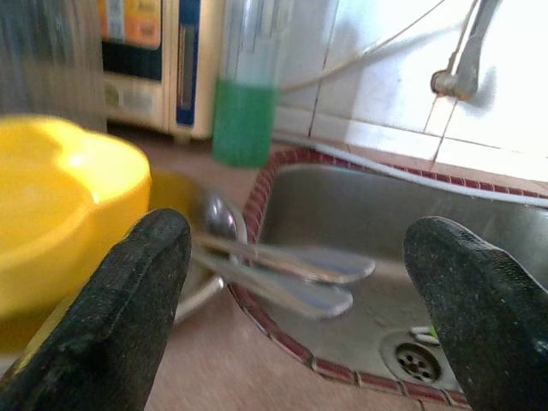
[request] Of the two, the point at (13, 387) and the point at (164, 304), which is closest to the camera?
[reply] the point at (13, 387)
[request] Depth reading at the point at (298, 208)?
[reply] around 42.9 cm
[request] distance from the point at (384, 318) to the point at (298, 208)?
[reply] around 16.8 cm
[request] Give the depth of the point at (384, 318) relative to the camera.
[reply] around 41.3 cm
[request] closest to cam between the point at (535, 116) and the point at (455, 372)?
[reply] the point at (455, 372)
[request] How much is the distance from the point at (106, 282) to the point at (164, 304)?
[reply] around 1.8 cm
